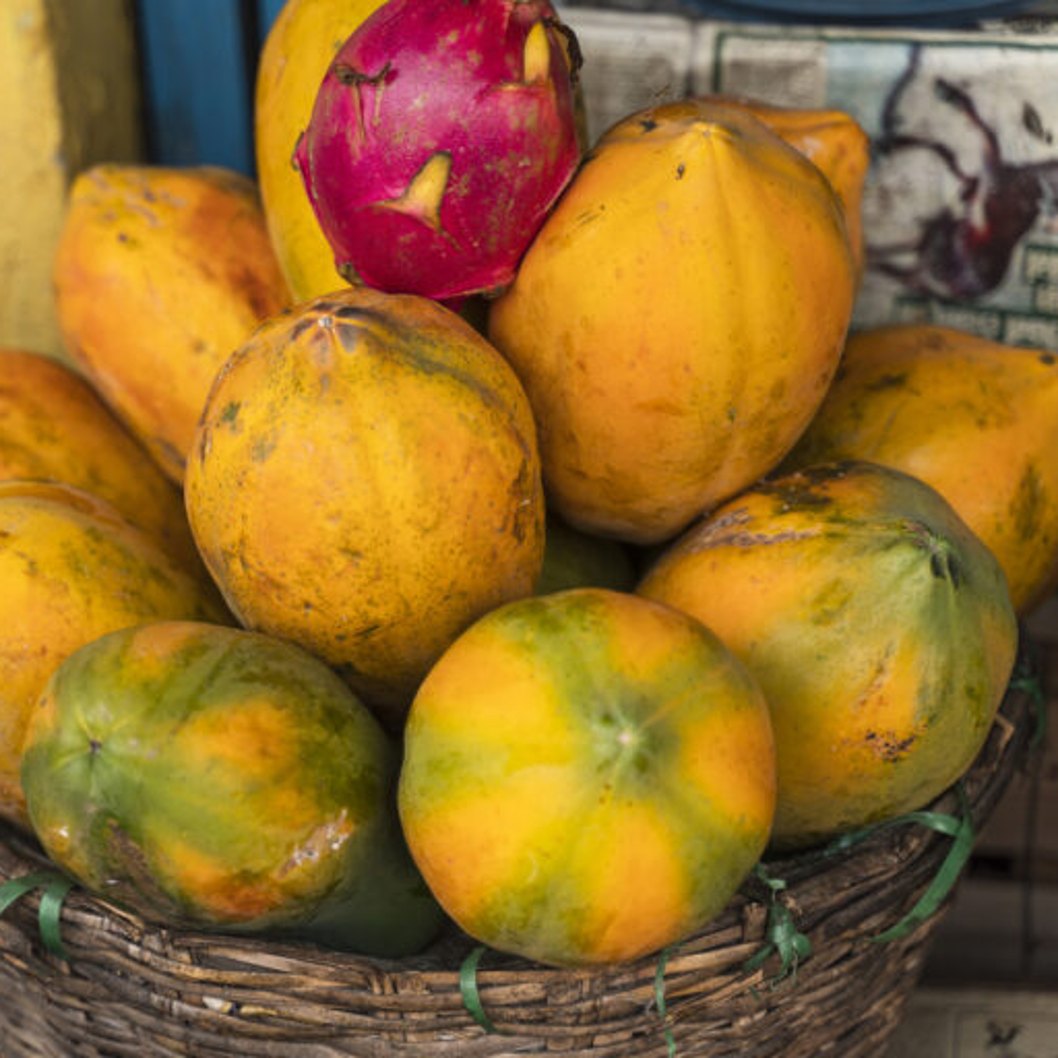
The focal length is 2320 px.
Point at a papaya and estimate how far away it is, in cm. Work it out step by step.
Position in the image: (676, 317)
Edge pixels: (606, 532), (742, 114)
Apparent size = sqrt((742 - 606)**2 + (532 - 114)**2) = 440 px
Physical size ~ 17.9 cm
Depth = focal length * physical size / apparent size = 2320 * 17.9 / 440 = 94.4 cm
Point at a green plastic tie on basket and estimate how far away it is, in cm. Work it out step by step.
Position in the image: (945, 868)
Edge pixels: (895, 939), (968, 794)
Apparent size = sqrt((968 - 895)**2 + (939 - 794)**2) = 162 px
Physical size ~ 6.7 cm
Depth = focal length * physical size / apparent size = 2320 * 6.7 / 162 = 96.0 cm
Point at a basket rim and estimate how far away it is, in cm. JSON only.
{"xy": [443, 953], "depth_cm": 94.7}
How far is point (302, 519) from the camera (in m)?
0.904
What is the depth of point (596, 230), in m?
0.945
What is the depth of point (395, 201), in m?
0.953
